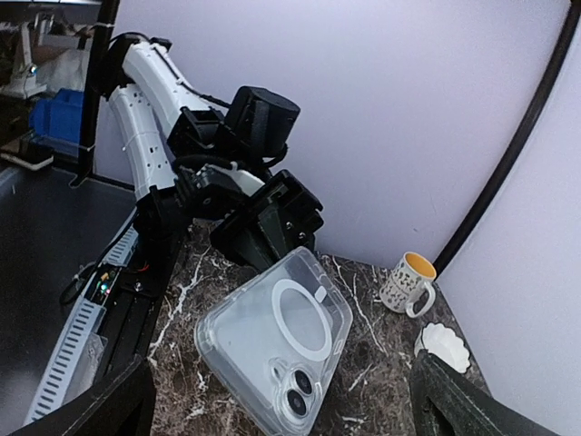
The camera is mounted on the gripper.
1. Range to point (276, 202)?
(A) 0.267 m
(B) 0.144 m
A
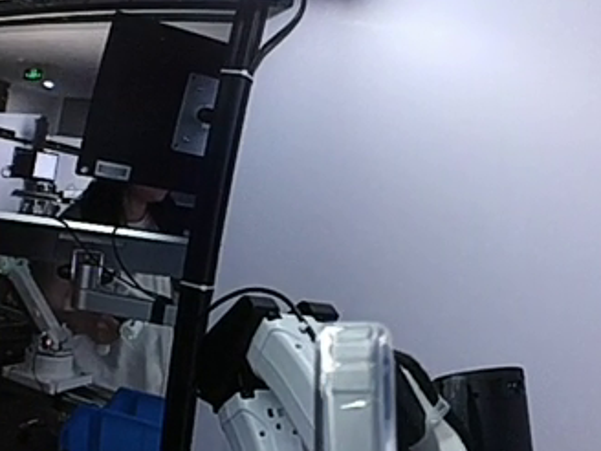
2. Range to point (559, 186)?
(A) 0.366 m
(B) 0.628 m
B
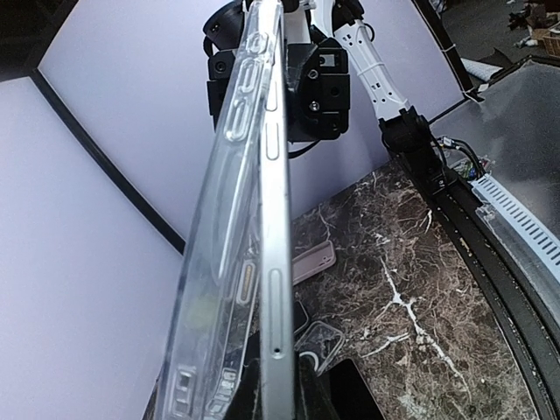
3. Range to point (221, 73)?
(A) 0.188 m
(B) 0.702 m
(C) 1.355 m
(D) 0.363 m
A
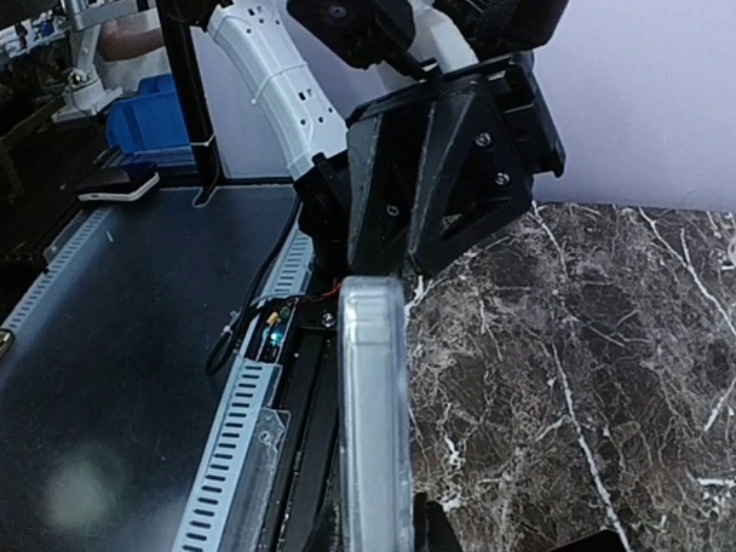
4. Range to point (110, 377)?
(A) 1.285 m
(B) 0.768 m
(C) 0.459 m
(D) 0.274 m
C
